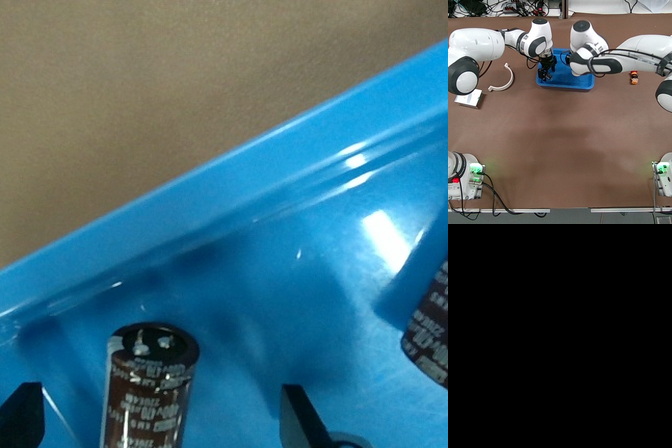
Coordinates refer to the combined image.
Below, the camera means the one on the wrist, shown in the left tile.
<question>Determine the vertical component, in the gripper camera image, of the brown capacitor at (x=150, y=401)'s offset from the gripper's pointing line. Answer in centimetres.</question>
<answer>Up: 2.1 cm.</answer>
